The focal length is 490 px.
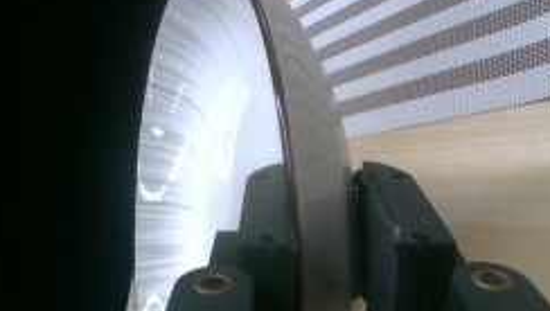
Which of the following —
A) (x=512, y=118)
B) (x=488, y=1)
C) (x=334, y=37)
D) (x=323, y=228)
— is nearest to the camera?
(x=323, y=228)

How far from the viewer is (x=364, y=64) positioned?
0.980 ft

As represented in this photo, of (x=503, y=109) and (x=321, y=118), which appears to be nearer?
(x=321, y=118)

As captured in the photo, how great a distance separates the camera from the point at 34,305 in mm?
1117

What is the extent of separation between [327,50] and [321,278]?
270 millimetres

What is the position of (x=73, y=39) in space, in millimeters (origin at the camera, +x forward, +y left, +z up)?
(1237, 505, 291)

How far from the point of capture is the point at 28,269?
1119mm

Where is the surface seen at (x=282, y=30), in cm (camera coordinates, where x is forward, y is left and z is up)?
(10.3, -0.2, 2.6)

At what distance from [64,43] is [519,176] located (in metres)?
1.23

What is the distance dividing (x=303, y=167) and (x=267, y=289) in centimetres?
2.2

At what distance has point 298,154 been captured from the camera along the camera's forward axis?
86 millimetres

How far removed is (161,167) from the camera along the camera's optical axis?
0.23 metres

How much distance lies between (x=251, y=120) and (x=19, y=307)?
1127 millimetres

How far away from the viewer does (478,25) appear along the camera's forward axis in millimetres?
233

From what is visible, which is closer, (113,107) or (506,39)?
(506,39)

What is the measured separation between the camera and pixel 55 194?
117.0 cm

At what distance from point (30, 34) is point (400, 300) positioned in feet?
4.28

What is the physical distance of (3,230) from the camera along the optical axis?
1.10 m

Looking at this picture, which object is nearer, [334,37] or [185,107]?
[185,107]

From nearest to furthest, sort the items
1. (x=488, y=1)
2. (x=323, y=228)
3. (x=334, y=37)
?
(x=323, y=228) → (x=488, y=1) → (x=334, y=37)

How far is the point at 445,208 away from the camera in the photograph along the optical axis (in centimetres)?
22.6

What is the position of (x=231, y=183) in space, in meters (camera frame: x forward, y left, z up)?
(0.208, 0.019, -0.012)
